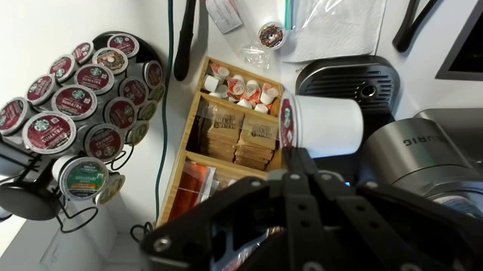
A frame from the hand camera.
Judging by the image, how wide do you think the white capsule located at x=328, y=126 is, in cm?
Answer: 5.5 cm
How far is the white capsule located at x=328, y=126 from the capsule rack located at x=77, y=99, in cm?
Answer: 32.6 cm
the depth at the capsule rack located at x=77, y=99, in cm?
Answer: 35.5 cm
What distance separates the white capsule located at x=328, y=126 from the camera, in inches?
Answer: 6.7 in
